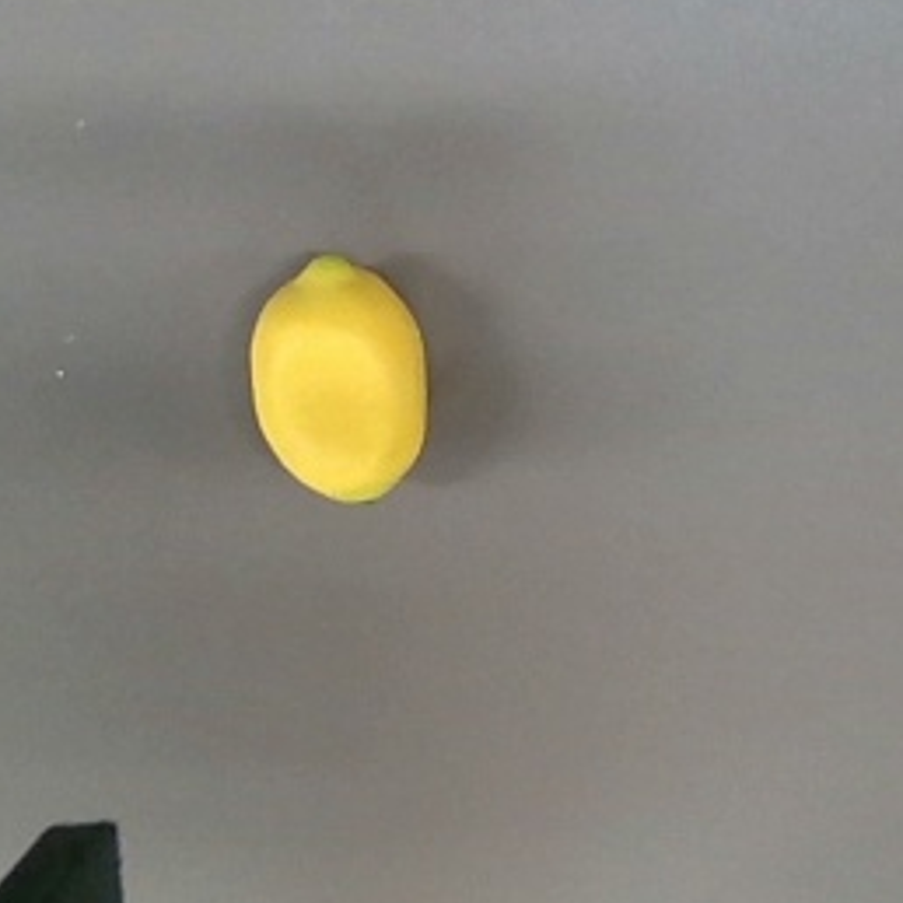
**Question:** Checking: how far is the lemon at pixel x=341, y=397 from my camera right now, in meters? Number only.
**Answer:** 0.476

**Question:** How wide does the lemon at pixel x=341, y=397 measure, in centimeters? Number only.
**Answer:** 6.0

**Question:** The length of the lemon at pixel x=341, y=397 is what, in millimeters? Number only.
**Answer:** 87

